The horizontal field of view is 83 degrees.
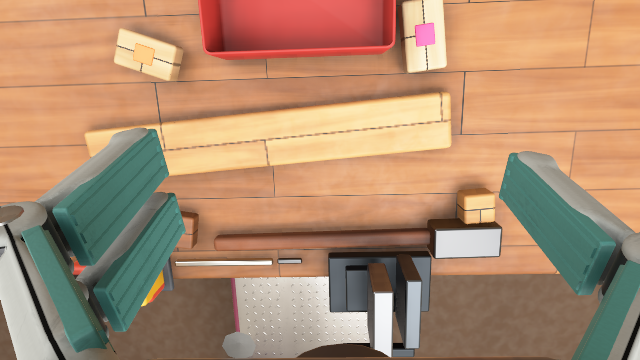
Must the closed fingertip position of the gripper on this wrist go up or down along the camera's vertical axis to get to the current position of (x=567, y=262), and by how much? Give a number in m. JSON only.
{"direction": "down", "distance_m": 0.023}

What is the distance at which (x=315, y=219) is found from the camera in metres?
0.641

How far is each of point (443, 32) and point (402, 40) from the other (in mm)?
59

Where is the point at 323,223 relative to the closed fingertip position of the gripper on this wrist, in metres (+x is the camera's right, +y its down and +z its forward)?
(0.001, 0.078, 0.509)

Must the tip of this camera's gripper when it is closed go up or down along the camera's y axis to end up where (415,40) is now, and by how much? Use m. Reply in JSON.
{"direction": "up", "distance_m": 0.204}

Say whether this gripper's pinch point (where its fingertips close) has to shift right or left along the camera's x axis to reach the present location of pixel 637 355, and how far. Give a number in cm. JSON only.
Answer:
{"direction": "right", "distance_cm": 5.0}

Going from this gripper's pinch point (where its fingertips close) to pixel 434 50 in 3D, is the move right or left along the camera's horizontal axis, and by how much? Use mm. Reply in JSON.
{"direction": "right", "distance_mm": 163}

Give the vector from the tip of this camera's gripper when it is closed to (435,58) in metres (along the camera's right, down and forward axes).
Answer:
(0.166, -0.180, 0.404)

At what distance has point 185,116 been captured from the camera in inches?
23.79

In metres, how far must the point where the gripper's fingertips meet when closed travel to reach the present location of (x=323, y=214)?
0.509

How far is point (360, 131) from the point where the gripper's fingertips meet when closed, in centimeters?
45.7

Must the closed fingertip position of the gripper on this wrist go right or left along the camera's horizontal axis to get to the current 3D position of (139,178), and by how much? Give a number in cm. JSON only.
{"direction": "left", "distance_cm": 6.1}

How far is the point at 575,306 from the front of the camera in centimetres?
150.7

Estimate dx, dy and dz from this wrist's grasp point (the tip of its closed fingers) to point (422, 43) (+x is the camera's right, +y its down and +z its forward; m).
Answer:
(0.145, -0.199, 0.398)

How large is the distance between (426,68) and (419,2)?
0.302ft

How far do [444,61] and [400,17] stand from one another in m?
0.093

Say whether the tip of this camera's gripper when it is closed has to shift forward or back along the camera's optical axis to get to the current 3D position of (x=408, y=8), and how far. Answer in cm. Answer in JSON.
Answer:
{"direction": "forward", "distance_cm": 38.9}

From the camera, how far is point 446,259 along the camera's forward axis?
0.651 m

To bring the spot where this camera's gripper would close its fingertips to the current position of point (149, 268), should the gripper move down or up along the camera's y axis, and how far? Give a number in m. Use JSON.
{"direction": "down", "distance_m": 0.029}

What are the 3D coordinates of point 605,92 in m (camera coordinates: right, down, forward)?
(0.452, -0.139, 0.574)
